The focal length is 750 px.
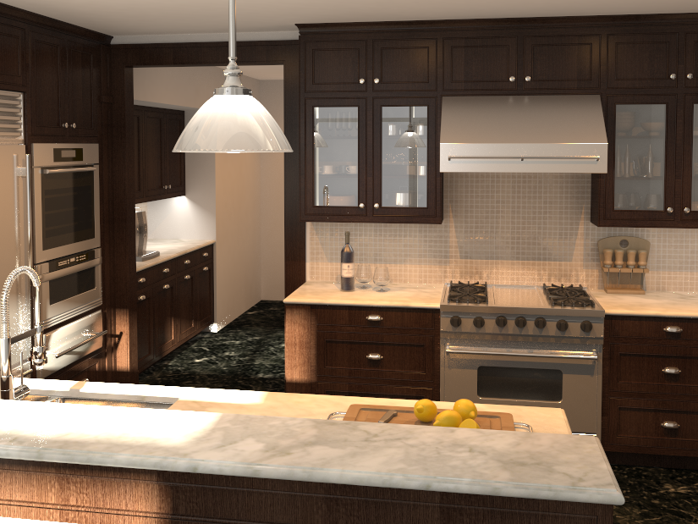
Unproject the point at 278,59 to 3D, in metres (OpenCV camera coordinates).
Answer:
(-0.47, -1.36, 4.93)

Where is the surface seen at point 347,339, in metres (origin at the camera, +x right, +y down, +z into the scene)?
(-0.01, 0.46, 4.53)

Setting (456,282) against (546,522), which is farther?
(456,282)

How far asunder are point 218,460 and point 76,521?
40cm

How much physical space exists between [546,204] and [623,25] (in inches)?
46.9

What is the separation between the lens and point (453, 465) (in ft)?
5.81

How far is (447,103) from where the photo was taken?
446 centimetres

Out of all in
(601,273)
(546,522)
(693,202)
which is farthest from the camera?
(601,273)

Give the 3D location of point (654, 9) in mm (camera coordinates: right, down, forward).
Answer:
(1724, -1418, 4091)

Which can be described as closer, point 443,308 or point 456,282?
point 443,308

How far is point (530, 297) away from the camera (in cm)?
455

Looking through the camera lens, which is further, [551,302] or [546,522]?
[551,302]

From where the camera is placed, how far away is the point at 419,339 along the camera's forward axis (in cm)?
445

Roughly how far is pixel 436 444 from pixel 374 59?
124 inches

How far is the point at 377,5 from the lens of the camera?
396 centimetres

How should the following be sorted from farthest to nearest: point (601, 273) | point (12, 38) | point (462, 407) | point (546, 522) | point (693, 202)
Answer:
point (601, 273) > point (693, 202) > point (12, 38) > point (462, 407) > point (546, 522)

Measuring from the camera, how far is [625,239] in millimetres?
4750

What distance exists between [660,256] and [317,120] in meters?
2.32

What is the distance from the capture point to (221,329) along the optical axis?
7533 mm

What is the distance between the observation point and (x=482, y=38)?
14.5 feet

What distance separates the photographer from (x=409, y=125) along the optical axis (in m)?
4.58

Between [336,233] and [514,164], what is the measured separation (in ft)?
4.52

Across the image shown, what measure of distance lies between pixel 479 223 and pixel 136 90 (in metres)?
2.69
